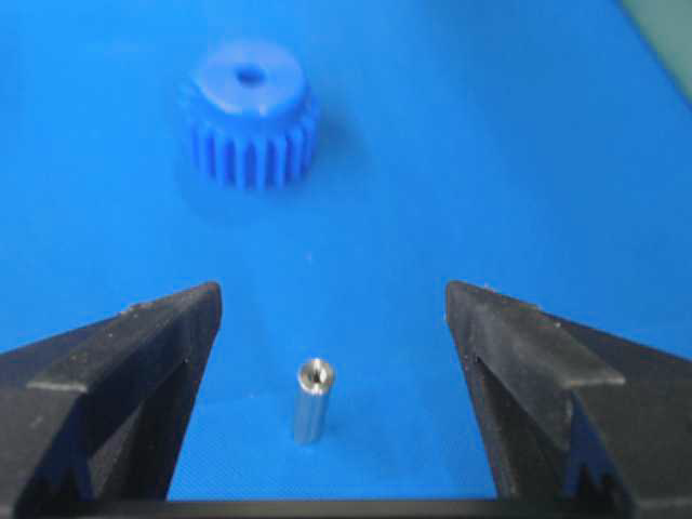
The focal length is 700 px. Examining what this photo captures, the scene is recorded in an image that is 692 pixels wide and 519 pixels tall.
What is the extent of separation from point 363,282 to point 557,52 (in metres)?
0.205

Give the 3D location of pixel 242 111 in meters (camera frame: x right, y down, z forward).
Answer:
(-0.042, -0.067, 0.298)

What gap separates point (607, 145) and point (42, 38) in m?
0.312

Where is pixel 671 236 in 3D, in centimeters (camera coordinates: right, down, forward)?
(16.3, -1.7, 34.7)

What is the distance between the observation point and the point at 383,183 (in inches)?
13.69

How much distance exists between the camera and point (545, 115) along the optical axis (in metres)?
0.383

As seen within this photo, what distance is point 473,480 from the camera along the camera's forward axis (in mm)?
268

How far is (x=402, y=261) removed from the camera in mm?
323

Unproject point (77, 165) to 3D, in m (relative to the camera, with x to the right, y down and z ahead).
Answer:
(-0.126, -0.049, 0.334)

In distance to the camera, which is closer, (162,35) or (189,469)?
(189,469)

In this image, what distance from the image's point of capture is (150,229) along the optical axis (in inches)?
12.51

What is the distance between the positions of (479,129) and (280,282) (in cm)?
14.2

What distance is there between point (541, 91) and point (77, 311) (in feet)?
0.888

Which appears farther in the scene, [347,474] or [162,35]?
[162,35]

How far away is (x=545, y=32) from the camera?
424mm

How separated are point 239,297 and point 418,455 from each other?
10.0 centimetres

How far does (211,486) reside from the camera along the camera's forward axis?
26.2 cm

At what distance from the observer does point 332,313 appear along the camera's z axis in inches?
11.96

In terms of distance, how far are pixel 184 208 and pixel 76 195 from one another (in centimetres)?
5.0

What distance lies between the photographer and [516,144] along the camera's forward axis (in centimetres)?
36.9
